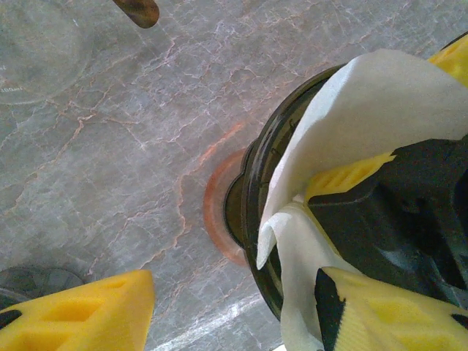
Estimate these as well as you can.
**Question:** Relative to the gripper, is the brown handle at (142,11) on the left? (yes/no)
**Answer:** Yes.

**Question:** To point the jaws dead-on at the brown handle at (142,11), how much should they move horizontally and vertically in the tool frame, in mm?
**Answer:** Left: 67 mm / up: 90 mm.

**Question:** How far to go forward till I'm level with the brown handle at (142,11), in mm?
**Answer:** 167 mm.

